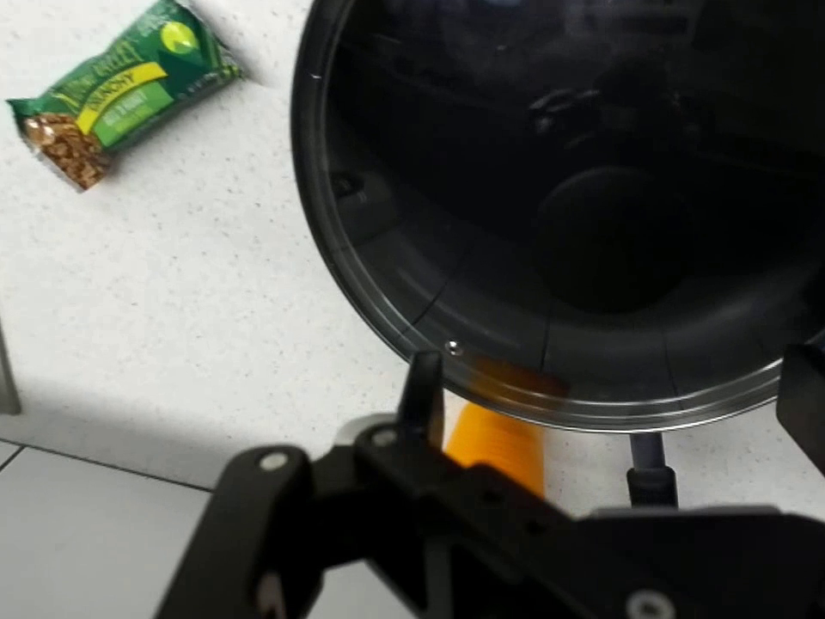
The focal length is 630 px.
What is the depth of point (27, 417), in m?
0.50
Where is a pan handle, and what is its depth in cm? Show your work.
Pixel: (651, 481)
Edges: (627, 470), (673, 470)
Span in pixels = 673 - 627 = 46 px
True span: about 2.5 cm
Distance from the camera = focal length * true span / span in pixels = 630 * 2.5 / 46 = 34.2 cm
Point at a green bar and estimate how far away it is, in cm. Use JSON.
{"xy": [123, 90], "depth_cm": 31.4}
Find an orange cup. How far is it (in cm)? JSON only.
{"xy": [496, 443], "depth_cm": 38.0}
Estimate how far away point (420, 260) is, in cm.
34.4
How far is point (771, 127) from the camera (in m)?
0.29
